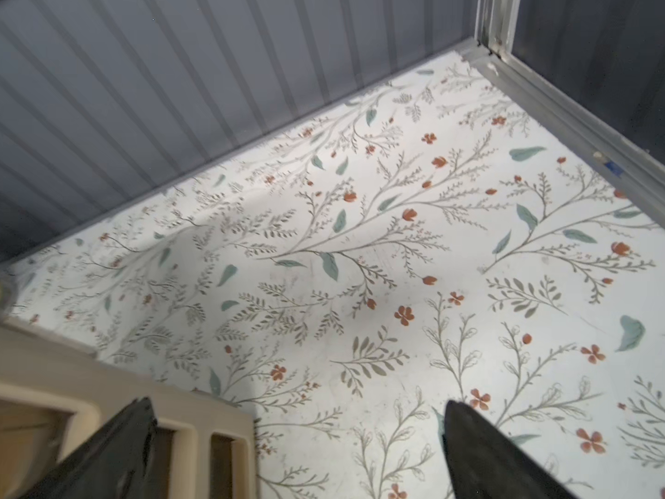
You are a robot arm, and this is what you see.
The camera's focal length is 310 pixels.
(1) Checking: how far is the spot at x=201, y=260 from my camera right now? Measure in centimeters. No need to be exact.
Solution: 39
(2) Not the pixel distance, the real one: how far is the spot at x=201, y=260 from the spot at x=618, y=290? Measure in centimeters. No need to be exact.
Solution: 41
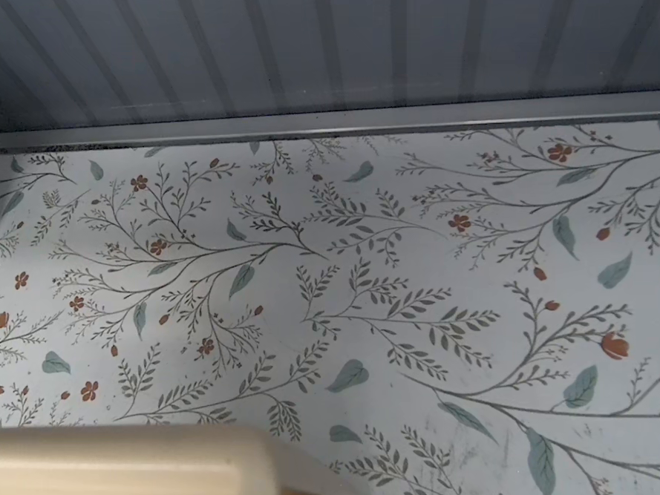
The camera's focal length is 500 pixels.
(3) Checking: how far is the spot at x=468, y=430 from my camera right now? Measure in centimeters. No need to be exact.
Solution: 34
(4) Not the pixel distance, the real one: how far is the spot at x=527, y=207 from the spot at x=468, y=430? Measure in centimeters. No need to be exact.
Solution: 16
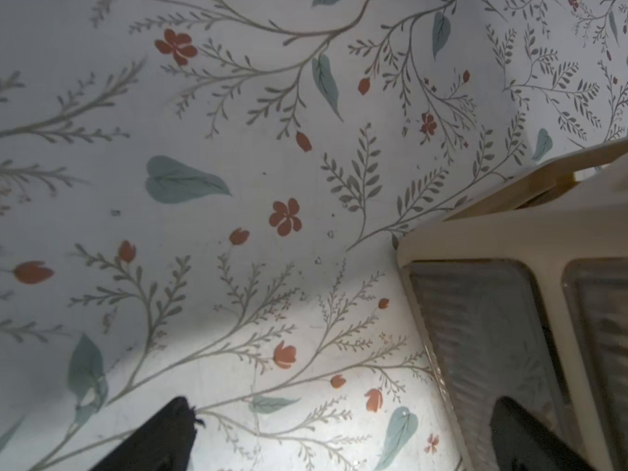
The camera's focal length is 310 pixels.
(5) Checking: how far is the spot at x=12, y=447 from my camera right now? Measure in centimeters. No need to be exact.
Solution: 11
(6) Not the pixel distance, the real one: how far is the spot at x=560, y=419 from the spot at x=0, y=174? Measure in centimeters. No need to be exact.
Solution: 21
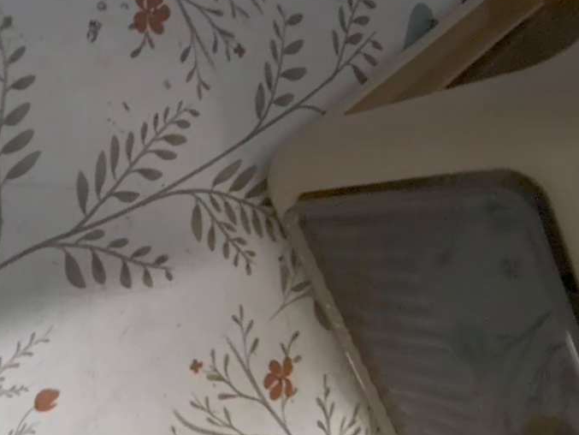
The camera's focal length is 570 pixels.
(7) Checking: how far is the spot at x=418, y=155 from my camera right now? Measure in centimeters. No need to be exact.
Solution: 14
(8) Not the pixel distance, the real one: how far is the spot at x=257, y=319 from the spot at x=80, y=275? Measure in centimeters. No need to be exact.
Solution: 6
